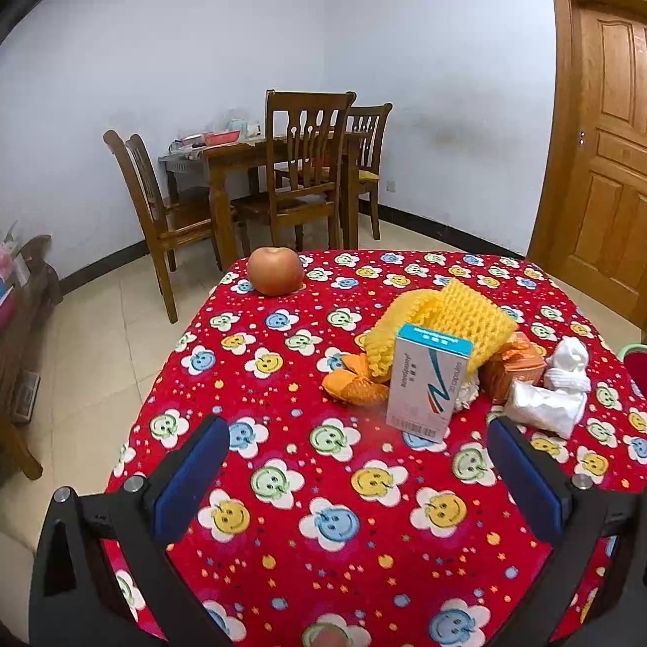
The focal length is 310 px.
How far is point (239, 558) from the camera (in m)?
0.145
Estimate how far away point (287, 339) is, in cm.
32.3
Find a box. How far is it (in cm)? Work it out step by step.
Location: (427, 380)
Opposite edges: (391, 374), (458, 393)
Size in the image = √((458 − 391)² + (393 − 374)²) = 70 px
True size ≈ 4.8 cm
Distance from the camera = focal length × true size ÷ size in the image = 310 × 4.8 ÷ 70 = 21.3 cm
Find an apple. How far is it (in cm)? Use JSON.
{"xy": [275, 270], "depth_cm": 37.5}
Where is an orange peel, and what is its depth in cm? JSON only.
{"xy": [356, 385], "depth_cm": 24.0}
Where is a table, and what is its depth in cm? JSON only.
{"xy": [274, 573], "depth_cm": 14.0}
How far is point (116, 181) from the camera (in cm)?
149.6
